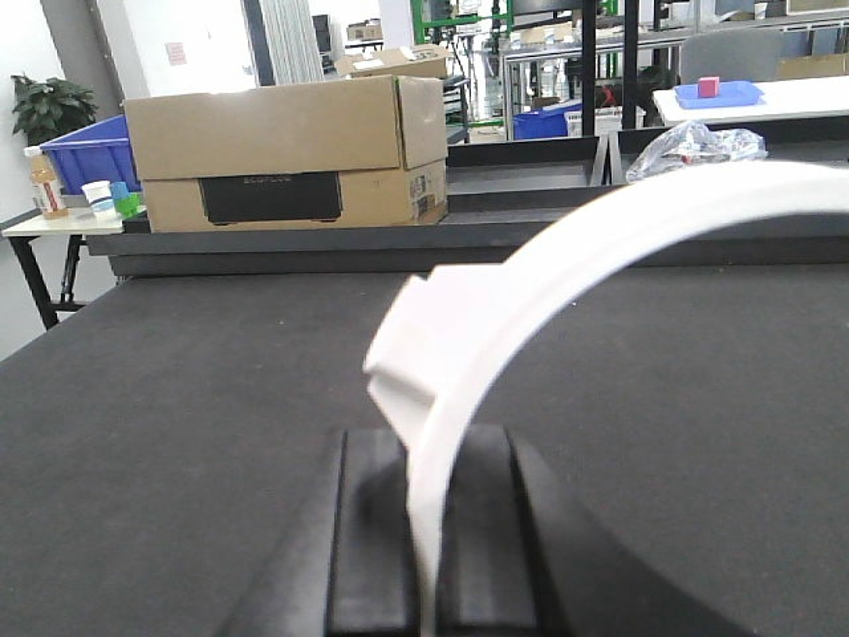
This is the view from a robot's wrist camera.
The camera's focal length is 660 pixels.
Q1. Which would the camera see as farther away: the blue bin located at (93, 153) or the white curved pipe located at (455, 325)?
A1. blue bin

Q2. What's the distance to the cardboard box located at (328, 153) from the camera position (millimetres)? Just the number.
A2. 997

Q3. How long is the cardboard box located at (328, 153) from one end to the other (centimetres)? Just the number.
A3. 50.7

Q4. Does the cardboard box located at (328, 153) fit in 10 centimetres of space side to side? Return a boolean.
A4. false

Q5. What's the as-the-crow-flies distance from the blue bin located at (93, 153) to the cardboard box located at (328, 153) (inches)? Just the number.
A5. 41.1

